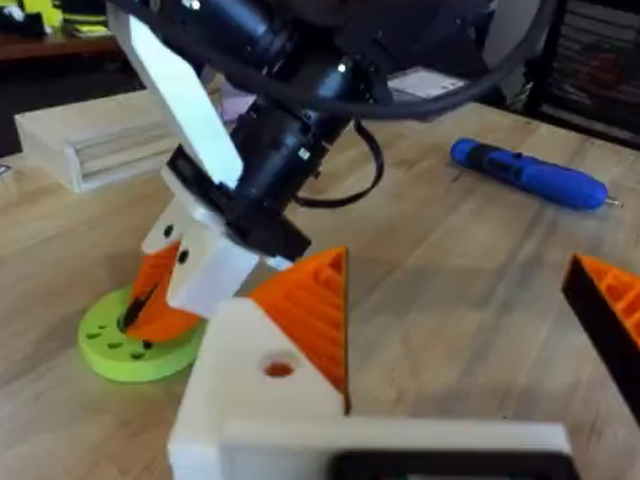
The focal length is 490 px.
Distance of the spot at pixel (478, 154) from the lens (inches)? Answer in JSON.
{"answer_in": 27}
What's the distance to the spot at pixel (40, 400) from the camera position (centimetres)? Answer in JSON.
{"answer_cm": 34}
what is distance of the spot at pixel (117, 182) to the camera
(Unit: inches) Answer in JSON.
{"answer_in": 23}
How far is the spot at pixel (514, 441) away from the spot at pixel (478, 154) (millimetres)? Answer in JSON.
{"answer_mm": 657}
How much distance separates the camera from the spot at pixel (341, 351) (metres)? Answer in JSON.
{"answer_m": 0.12}
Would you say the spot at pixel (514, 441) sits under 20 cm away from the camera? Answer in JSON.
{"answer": true}
